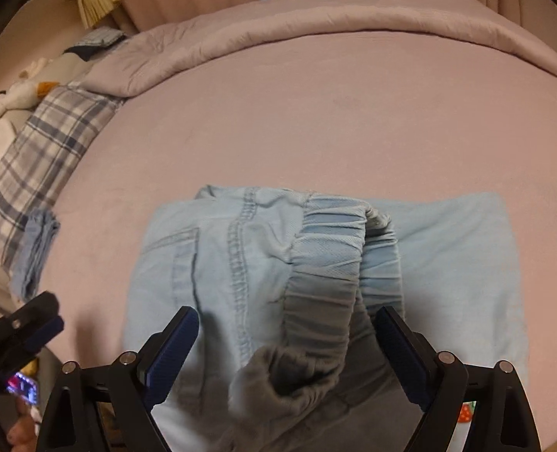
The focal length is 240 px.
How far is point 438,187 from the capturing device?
0.15 meters

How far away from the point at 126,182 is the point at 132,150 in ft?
0.33

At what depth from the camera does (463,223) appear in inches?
4.71

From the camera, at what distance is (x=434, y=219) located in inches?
5.04

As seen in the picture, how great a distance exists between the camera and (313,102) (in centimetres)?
25.8

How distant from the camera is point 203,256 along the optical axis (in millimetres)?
132

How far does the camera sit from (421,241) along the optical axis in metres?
0.12

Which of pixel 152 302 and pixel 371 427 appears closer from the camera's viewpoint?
pixel 371 427

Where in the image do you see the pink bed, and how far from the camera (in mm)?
(328, 113), 238 mm

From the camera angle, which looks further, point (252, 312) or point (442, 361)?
point (252, 312)

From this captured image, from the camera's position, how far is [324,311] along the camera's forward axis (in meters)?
0.09

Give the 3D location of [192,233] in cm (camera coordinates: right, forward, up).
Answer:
(-5.4, 14.4, -0.4)

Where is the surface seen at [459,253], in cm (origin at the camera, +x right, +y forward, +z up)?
(10.9, 11.3, -1.4)

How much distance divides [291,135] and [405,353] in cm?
21.9

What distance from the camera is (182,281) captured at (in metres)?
0.13

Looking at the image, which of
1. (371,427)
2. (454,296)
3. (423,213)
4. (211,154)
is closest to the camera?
(371,427)

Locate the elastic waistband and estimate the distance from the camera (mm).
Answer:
(328,287), 97 mm

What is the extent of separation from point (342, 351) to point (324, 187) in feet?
0.43

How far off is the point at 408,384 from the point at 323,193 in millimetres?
149
